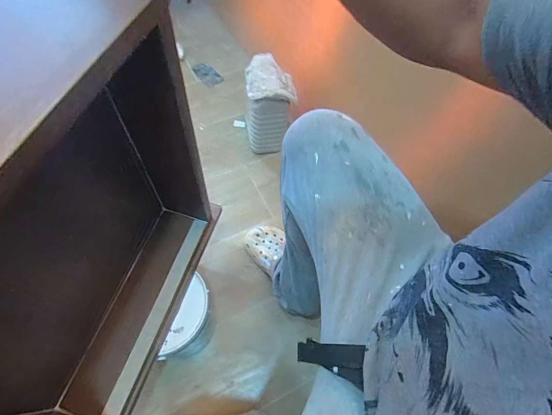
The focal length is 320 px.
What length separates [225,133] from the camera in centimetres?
105.7

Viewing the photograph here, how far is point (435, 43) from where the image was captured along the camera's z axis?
30.6 cm

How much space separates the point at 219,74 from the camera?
1.179 metres

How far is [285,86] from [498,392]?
0.780m

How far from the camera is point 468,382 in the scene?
10.23 inches

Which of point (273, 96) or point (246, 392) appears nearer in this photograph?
point (246, 392)

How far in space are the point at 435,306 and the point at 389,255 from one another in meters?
0.123

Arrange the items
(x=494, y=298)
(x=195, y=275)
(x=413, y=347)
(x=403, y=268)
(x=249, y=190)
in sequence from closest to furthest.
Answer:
(x=494, y=298), (x=413, y=347), (x=403, y=268), (x=195, y=275), (x=249, y=190)

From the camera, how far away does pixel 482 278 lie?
267 millimetres

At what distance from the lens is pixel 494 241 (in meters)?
0.255

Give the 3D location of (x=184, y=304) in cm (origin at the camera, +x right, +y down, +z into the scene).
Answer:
(-17.0, 18.0, 58.7)

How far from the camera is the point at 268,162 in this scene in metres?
1.018

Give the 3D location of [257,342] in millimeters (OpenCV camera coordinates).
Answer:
(-46, 322, 761)

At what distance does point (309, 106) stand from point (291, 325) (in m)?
0.745

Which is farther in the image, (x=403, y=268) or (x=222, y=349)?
(x=222, y=349)

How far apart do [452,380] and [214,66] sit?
122.0cm

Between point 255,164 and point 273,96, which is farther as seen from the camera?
point 255,164

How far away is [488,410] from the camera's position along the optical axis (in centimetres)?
23.5

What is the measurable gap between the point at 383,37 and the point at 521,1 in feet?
0.356

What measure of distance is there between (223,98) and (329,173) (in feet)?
2.609

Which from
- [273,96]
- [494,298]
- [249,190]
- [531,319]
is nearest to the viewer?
[531,319]

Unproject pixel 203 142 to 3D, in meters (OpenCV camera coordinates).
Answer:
(-0.233, -0.207, 1.014)

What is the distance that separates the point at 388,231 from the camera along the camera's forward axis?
1.405 feet
